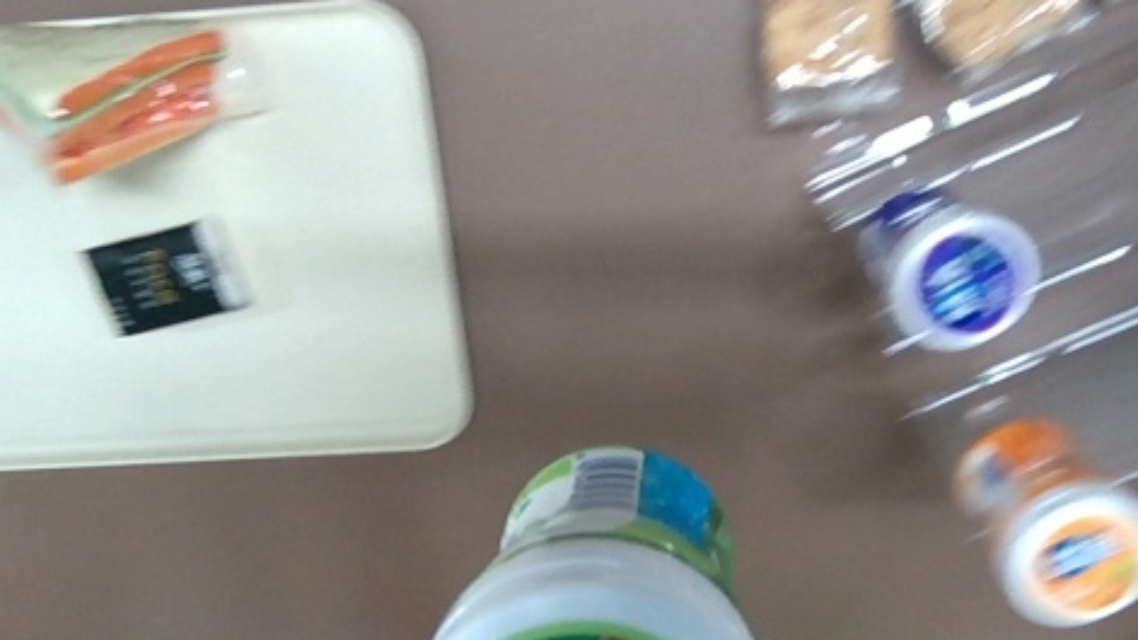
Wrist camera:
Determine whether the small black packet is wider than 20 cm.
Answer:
No.
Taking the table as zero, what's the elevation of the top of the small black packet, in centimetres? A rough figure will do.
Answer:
Its top is 3 cm up.
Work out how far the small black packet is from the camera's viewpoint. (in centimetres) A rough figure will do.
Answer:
Depth: 53 cm.
